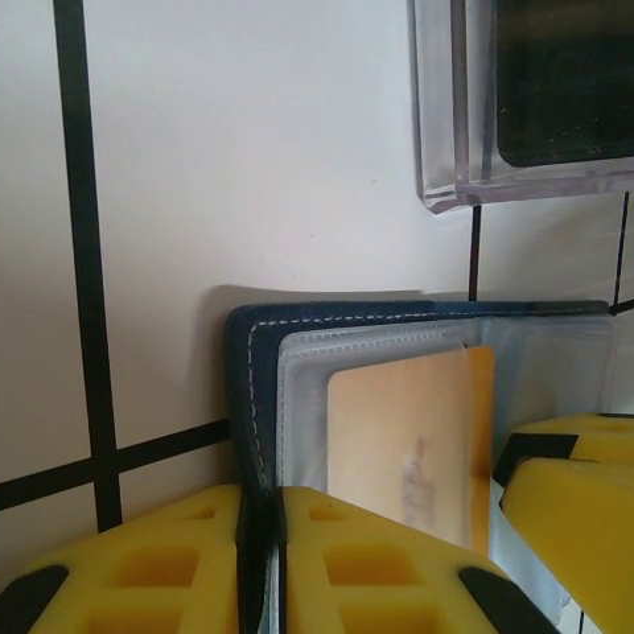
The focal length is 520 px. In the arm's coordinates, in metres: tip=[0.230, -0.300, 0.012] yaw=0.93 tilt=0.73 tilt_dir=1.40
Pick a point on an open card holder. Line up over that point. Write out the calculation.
Open card holder: pixel (247, 383)
Where the gripper would land: (262, 510)
Offset right in the image ≈ -0.004 m
Offset up in the image ≈ 0.023 m
Image right, in the arm's axes = (cos(yaw), sin(yaw)) = (cos(0.93), sin(0.93)) = (0.598, 0.802)
Image up, in the arm's axes = (-sin(yaw), cos(yaw)) = (-0.802, 0.598)
Move = offset right · image right + offset up · image up = -0.004 · (0.598, 0.802) + 0.023 · (-0.802, 0.598) = (-0.021, 0.011) m
Target = tip + move = (0.230, -0.300) + (-0.021, 0.011) = (0.209, -0.289) m
Length of the move = √((-0.021)² + 0.011²) = 0.024 m
Lined up to begin with (within 0.02 m)? 0.024 ≥ 0.02, so no
